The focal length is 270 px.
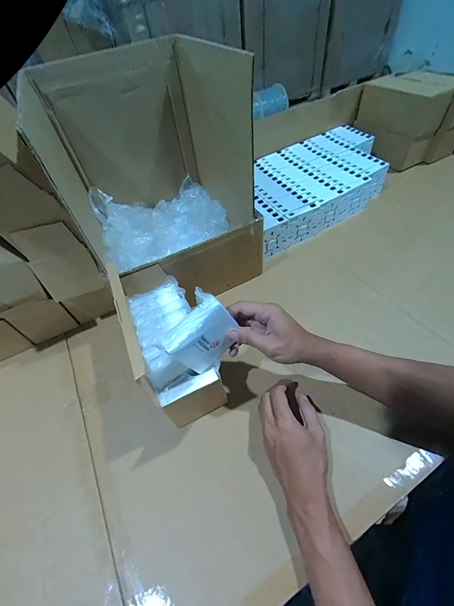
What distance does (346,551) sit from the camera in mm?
299

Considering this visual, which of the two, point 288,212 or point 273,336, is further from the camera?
point 288,212

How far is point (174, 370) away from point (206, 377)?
4.6 cm

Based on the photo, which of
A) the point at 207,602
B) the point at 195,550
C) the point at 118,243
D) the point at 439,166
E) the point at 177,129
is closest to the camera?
the point at 207,602

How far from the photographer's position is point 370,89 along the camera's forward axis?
752 mm

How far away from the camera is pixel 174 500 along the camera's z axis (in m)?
0.379

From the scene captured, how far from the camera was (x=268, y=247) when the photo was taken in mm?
641

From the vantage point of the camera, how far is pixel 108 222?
62.6cm

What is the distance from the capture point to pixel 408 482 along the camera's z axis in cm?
35.7

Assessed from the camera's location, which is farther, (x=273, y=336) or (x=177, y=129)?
(x=177, y=129)

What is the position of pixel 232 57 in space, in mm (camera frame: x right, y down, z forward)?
(7, -328, 366)

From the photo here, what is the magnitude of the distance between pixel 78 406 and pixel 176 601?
1.001 feet

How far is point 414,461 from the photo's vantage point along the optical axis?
0.367 m

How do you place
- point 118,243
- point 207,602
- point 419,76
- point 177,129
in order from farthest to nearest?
point 419,76 > point 177,129 > point 118,243 > point 207,602

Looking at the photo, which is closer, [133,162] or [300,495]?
[300,495]

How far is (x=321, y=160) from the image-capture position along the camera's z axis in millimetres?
751

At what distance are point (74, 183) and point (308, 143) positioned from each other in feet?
2.170

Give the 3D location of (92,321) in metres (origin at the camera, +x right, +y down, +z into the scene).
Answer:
(-0.293, 0.040, 0.596)

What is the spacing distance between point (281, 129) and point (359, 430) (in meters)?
0.889

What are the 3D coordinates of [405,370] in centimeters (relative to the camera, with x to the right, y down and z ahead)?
(23.0, 8.7, 35.3)

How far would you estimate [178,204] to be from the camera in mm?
673

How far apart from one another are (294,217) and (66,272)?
18.56 inches

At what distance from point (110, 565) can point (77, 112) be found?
2.368 feet
